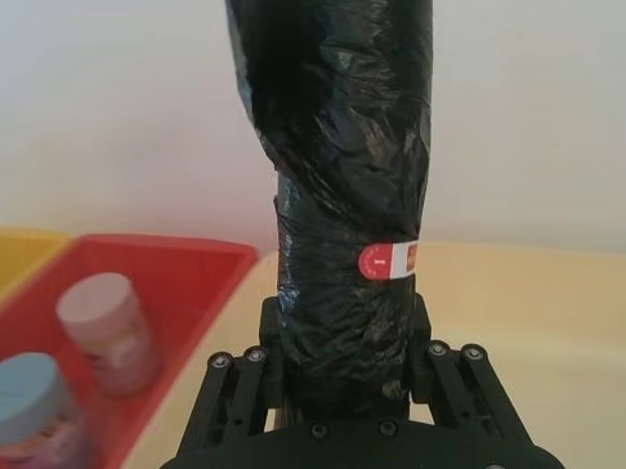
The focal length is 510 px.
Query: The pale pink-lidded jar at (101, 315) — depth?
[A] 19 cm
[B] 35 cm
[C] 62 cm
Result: [B]
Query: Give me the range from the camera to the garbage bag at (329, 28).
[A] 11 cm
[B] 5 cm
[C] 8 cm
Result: [A]
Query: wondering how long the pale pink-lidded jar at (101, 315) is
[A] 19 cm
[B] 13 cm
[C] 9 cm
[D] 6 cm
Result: [C]
